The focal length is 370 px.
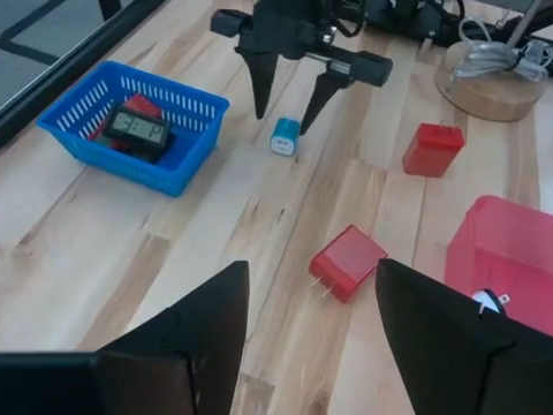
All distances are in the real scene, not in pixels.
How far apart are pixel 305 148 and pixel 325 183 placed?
5.6 centimetres

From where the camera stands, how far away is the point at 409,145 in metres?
0.427

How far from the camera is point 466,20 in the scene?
577 millimetres

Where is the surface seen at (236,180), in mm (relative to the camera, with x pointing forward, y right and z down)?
(404, -42, -29)

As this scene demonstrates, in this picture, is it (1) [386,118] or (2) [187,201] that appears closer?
(2) [187,201]

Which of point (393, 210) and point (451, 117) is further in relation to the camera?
point (451, 117)

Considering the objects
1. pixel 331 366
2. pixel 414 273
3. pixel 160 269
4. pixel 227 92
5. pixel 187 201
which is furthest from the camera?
pixel 227 92

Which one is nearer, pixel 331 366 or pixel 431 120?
pixel 331 366

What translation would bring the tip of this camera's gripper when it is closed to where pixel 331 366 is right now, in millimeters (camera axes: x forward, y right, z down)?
(193, 33, 109)

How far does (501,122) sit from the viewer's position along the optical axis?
50.2cm

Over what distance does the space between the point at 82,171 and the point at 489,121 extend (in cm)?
51.0

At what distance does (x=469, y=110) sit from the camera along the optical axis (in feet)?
1.645

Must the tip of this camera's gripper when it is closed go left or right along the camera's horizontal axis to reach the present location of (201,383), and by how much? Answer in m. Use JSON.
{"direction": "left", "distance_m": 0.025}

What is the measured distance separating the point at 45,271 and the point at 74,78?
0.265m

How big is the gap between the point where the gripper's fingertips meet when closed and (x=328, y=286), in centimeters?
23.4

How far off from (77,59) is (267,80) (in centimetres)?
26.1

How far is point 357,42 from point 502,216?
367mm

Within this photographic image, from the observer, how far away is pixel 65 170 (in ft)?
1.279

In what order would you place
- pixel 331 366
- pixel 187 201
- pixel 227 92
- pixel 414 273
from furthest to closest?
pixel 227 92 → pixel 187 201 → pixel 331 366 → pixel 414 273

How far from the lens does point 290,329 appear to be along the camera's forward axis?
317 mm

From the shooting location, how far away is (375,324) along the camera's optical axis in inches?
12.81

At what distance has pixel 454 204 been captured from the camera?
412 mm

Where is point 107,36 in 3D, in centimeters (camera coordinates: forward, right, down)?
(50.9, -22.9, -23.2)

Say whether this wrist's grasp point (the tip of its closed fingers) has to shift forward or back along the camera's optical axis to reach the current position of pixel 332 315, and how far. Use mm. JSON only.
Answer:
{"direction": "forward", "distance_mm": 218}

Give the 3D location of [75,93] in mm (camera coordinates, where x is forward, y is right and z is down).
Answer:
(383, -205, -116)

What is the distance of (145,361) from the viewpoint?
43 mm

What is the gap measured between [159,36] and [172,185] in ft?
0.989
